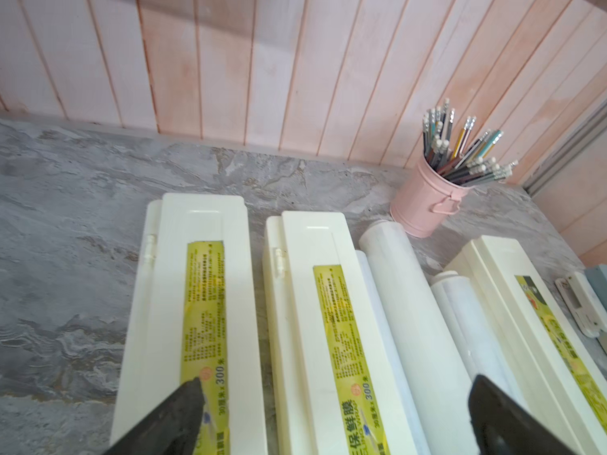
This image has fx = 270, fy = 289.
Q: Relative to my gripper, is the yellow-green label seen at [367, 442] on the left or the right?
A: right
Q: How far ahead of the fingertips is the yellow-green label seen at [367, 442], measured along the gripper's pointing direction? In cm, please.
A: approx. 4.7 cm
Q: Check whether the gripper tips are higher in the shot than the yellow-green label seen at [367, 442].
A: yes
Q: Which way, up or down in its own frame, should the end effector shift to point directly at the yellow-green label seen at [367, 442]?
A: down
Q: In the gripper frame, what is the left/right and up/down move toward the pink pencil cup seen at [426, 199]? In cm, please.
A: right by 14.2 cm; down by 5.7 cm
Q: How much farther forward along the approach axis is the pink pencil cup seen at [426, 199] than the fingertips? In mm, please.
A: approx. 335 mm
